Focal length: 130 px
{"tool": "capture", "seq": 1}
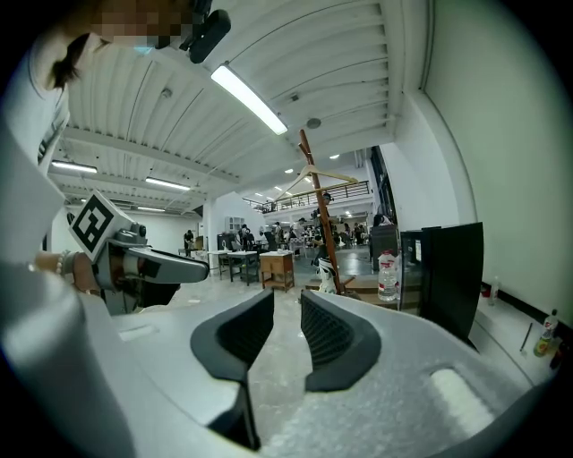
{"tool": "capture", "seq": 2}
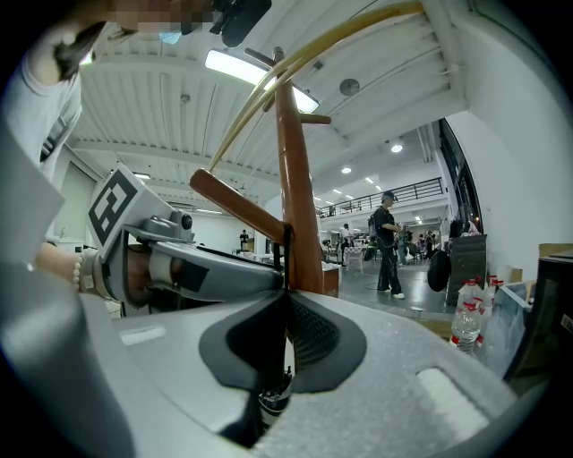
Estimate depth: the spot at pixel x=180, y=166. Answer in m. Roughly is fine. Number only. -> 2.7
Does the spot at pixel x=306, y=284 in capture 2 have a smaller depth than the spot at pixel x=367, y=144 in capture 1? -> Yes.
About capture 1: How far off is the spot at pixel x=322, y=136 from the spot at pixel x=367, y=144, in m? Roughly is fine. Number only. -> 0.9
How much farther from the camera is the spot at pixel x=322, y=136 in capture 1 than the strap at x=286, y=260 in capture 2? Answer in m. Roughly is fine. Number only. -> 2.1
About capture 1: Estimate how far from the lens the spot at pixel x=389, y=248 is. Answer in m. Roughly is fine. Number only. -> 2.1
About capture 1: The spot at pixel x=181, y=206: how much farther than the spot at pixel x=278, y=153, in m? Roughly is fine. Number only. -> 1.5
